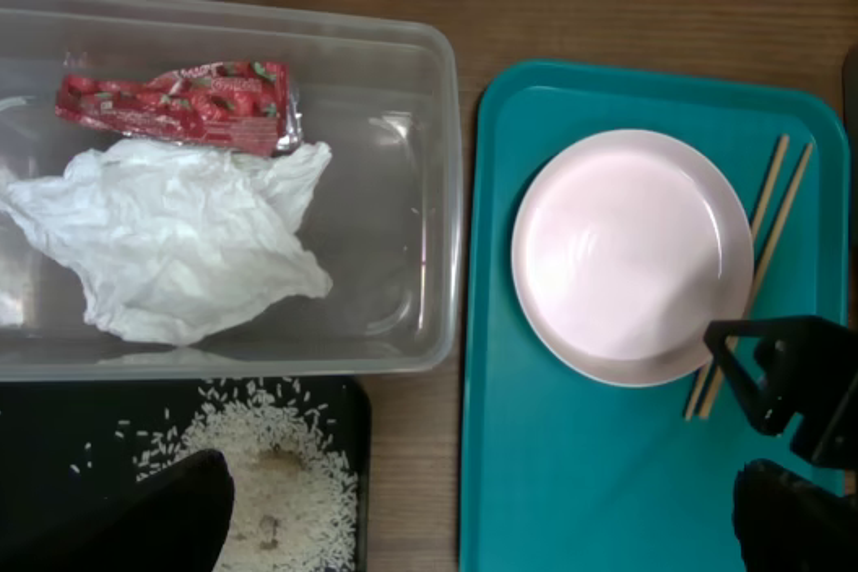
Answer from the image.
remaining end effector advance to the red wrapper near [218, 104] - 10.5 inches.
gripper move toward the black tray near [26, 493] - Left 11.5 inches, down 7.4 inches, forward 6.8 inches.
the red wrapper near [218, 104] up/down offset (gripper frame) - Up 1.4 inches.
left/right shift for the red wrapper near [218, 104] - Left 6.4 inches.
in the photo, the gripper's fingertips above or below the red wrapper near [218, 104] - Below.
